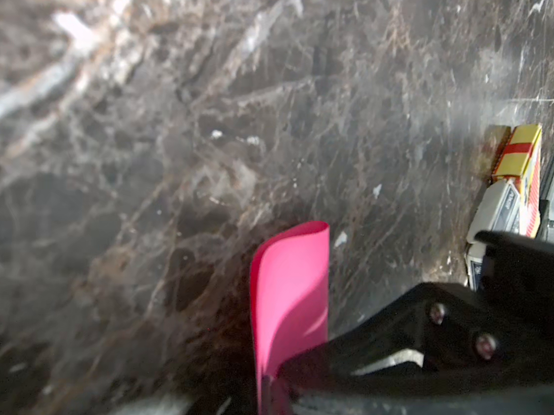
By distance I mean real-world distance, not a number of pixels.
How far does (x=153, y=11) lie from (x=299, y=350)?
0.091 metres

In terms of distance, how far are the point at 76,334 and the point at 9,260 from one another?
0.060 feet

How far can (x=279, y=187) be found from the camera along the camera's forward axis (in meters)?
0.098

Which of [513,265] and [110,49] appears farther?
[513,265]

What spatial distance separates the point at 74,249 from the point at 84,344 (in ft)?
0.060

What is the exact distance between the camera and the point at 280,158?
96mm

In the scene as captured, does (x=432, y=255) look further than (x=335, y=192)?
Yes

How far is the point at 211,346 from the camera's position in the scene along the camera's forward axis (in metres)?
0.087

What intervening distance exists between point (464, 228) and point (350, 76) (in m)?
0.164

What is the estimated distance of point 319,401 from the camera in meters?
0.085

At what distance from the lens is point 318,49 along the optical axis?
102 mm

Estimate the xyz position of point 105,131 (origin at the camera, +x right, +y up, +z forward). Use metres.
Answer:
(-0.033, 0.013, 0.062)

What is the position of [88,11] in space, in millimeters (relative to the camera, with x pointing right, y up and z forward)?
(-33, 32, 57)

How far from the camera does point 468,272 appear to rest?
248mm

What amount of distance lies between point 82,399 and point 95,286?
22mm

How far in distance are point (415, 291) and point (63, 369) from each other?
11.0 centimetres

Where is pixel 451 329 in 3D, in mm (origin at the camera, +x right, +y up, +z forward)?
(55, -36, 108)

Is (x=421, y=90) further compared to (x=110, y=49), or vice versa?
(x=421, y=90)

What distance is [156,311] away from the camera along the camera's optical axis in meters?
0.074

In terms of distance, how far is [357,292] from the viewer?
5.44 inches

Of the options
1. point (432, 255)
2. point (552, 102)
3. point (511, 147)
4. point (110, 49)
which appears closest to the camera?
point (110, 49)

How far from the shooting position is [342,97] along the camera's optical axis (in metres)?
0.114

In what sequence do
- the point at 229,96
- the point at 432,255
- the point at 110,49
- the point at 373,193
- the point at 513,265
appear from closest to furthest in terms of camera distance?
the point at 110,49 → the point at 229,96 → the point at 513,265 → the point at 373,193 → the point at 432,255
